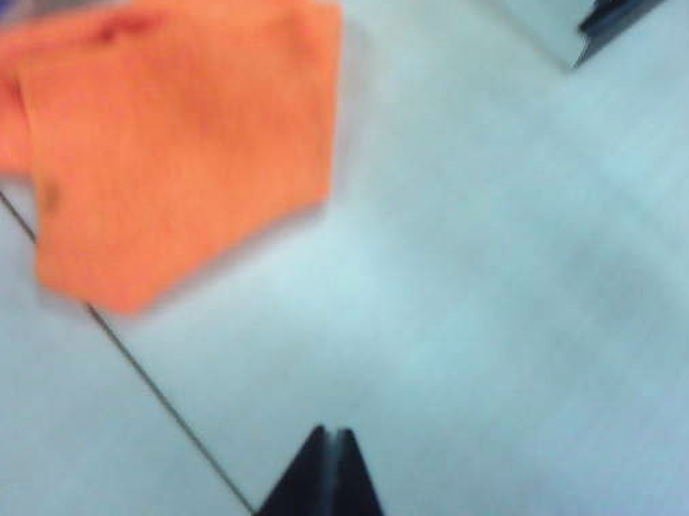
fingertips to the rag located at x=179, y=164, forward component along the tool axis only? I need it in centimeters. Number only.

20.0

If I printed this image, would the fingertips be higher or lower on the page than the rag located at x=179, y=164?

lower

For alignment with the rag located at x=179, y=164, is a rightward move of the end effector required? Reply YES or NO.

NO

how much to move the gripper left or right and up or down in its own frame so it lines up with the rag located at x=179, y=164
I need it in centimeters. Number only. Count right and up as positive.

[-9.5, -5.3]

